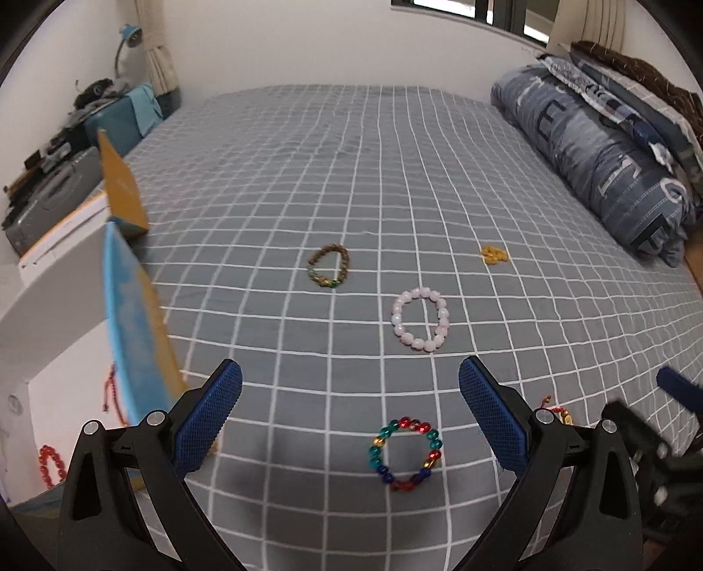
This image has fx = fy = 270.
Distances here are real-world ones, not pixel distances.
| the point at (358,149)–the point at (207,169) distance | 36 centimetres |
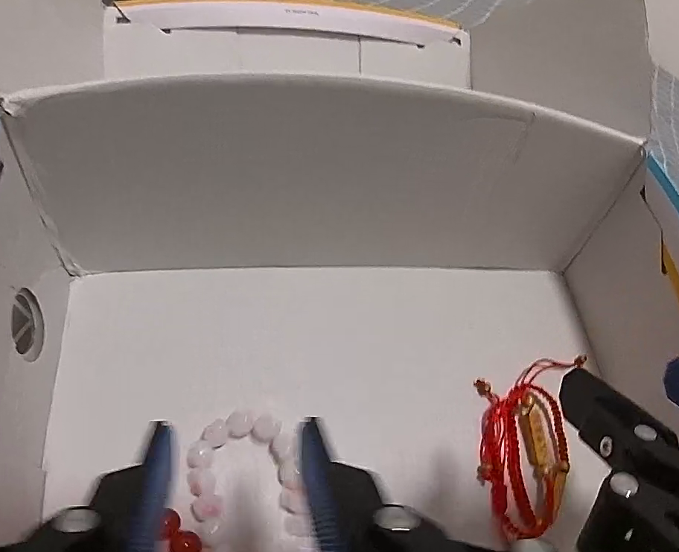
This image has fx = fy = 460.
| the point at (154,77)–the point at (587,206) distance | 25 centimetres |
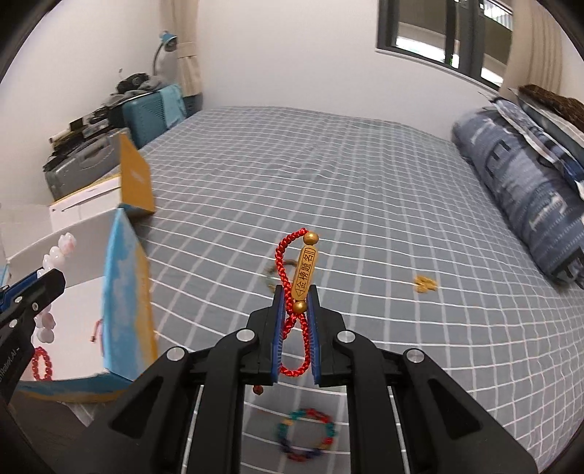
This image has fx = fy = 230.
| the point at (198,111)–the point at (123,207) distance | 110 centimetres |
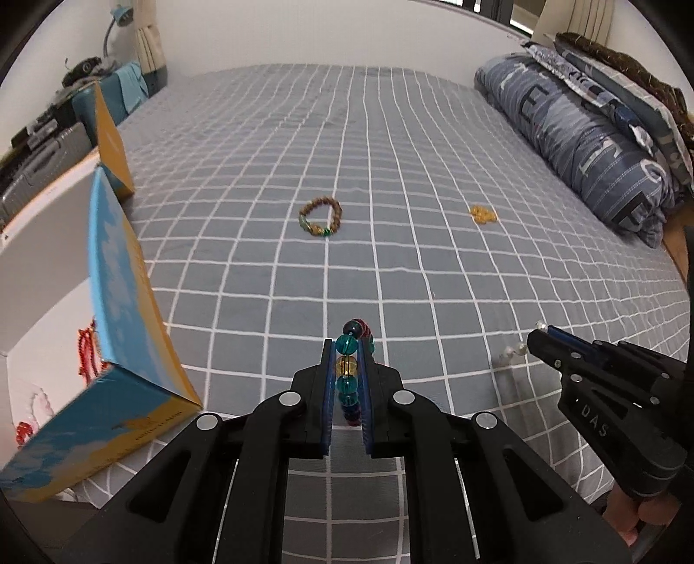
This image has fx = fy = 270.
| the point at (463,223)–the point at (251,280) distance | 27 centimetres |
